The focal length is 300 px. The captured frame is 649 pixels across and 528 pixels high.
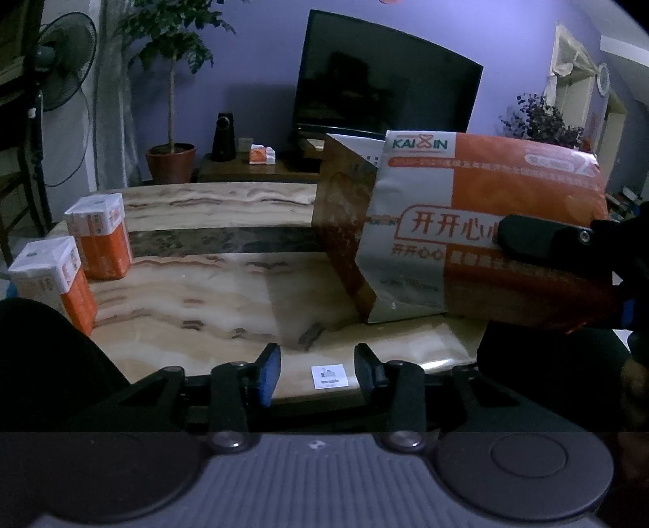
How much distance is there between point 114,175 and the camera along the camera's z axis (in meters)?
1.13

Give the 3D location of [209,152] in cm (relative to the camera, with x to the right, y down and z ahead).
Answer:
(-61.0, -72.4, 151.0)

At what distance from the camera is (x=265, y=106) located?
57.04 inches

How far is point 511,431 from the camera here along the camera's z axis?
5.6cm

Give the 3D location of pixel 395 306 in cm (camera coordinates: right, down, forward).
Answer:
(11.3, 3.8, 43.1)

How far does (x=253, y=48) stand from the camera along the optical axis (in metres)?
1.22

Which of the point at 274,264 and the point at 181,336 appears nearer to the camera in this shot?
the point at 181,336

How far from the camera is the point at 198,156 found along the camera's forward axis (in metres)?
1.50

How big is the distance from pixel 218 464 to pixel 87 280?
1.728 feet

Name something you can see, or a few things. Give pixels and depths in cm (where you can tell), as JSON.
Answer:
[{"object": "small white sticker", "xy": [329, 377], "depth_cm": 35.9}, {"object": "dark TV", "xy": [381, 89], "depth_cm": 129.7}, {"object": "speaker", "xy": [224, 138], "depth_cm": 133.2}, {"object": "fan", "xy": [61, 61]}, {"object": "desk", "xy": [203, 309], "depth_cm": 41.5}, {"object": "potted plant", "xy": [170, 163], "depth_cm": 114.7}]

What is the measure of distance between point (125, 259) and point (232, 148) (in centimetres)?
115.2

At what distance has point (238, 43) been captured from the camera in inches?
46.58

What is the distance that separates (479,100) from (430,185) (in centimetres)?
225.6

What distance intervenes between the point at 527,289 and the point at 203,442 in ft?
0.43

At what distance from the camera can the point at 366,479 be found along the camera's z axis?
47mm

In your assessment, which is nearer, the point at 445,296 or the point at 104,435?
the point at 104,435

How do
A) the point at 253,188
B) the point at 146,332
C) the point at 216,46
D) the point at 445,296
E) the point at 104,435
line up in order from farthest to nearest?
the point at 216,46, the point at 253,188, the point at 146,332, the point at 445,296, the point at 104,435

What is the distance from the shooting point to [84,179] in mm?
1010
